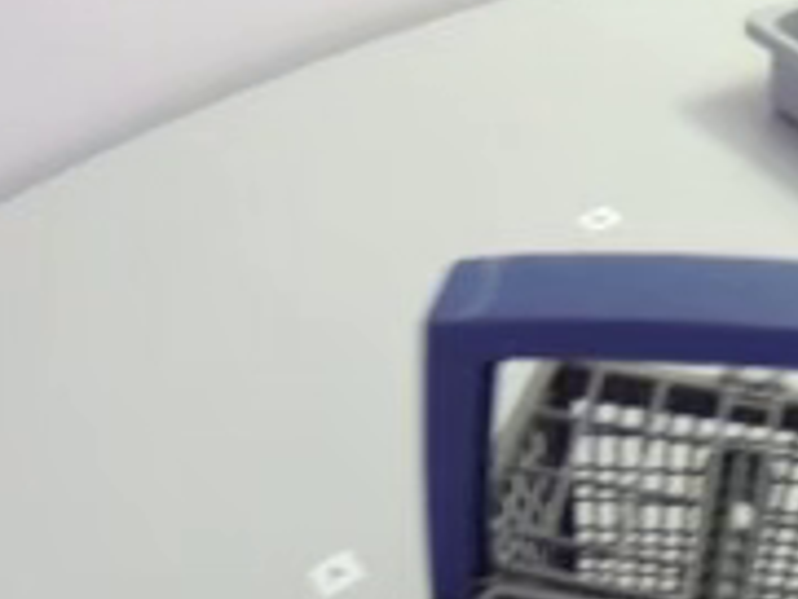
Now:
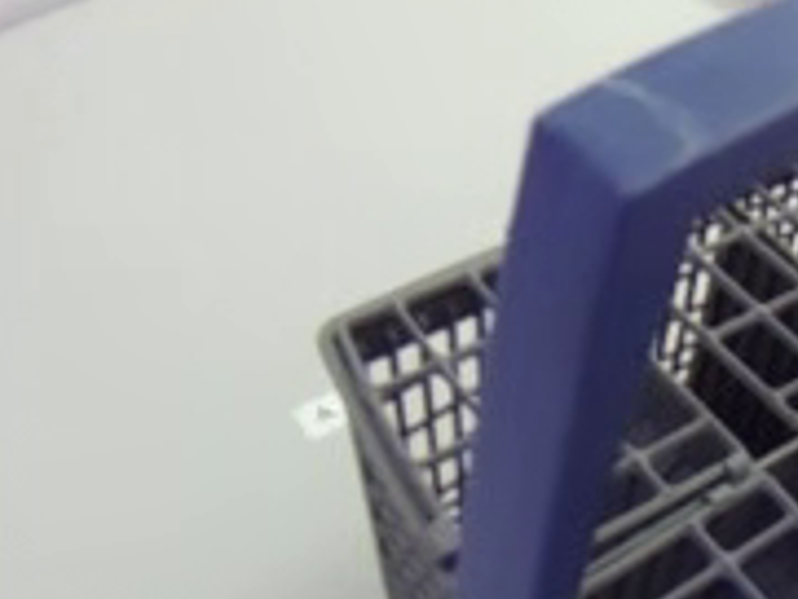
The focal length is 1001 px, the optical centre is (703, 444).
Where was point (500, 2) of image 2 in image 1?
[489, 140]
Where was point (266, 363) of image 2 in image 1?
[284, 528]
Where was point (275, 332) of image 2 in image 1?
[291, 497]
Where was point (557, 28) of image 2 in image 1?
[544, 165]
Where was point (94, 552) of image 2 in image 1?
out of view
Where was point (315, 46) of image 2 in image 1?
[317, 199]
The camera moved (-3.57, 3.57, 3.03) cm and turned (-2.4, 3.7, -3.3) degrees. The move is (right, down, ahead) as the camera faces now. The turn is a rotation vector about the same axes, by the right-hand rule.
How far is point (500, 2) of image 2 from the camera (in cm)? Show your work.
Same point in image 1: (489, 140)
Lens distortion: too large to triangulate
Depth by eye: about 49.6 cm
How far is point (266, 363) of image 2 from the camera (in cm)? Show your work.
Same point in image 1: (284, 528)
Lens distortion: too large to triangulate
Depth by eye: about 32.5 cm
